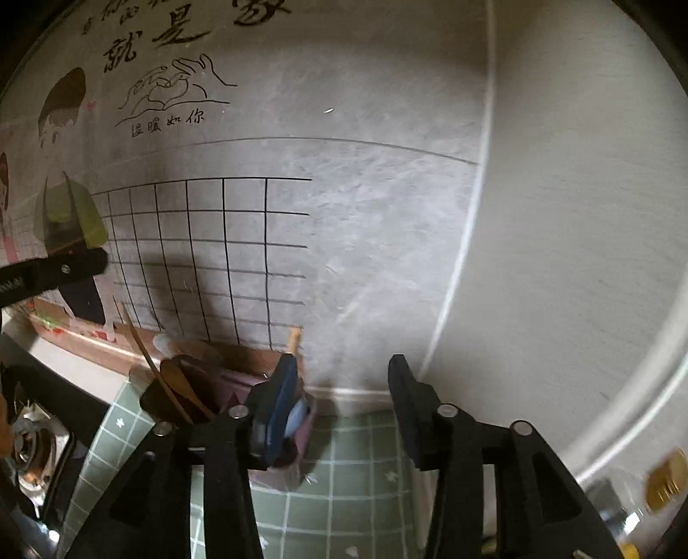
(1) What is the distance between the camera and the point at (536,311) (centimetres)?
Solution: Depth: 12.6 centimetres.
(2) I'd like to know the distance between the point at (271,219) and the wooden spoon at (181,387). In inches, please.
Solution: My estimate is 8.7 inches.
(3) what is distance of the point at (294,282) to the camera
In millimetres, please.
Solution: Close to 252 millimetres.
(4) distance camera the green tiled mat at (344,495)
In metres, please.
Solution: Its depth is about 0.246 metres.
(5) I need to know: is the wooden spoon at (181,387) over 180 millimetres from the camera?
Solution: yes
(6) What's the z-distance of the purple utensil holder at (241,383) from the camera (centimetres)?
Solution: I'd estimate 26.5 centimetres.
